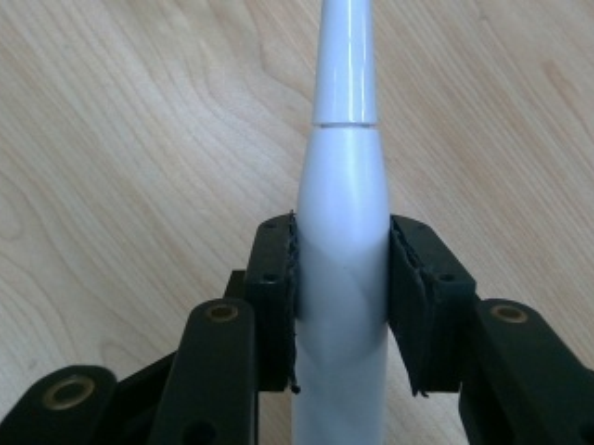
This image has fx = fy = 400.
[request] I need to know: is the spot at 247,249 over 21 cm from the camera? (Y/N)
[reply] N
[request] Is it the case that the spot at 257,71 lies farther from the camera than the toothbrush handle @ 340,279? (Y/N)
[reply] Y
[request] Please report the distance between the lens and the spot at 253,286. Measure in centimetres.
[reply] Looks like 7.4 cm.
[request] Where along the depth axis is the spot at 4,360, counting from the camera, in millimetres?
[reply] Around 153 mm.
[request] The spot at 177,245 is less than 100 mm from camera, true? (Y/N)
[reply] N
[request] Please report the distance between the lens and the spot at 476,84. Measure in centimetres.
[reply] Close to 17.7 cm.
